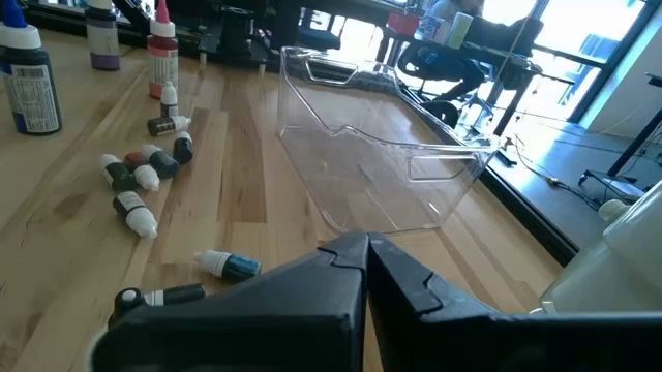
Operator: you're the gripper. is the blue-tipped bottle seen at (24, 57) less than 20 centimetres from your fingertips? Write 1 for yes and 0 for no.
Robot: 0
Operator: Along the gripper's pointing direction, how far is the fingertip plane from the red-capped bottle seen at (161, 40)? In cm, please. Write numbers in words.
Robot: thirty-five centimetres
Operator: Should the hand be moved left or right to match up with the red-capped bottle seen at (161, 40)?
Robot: left
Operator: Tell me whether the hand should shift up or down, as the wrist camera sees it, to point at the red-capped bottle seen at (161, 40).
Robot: up
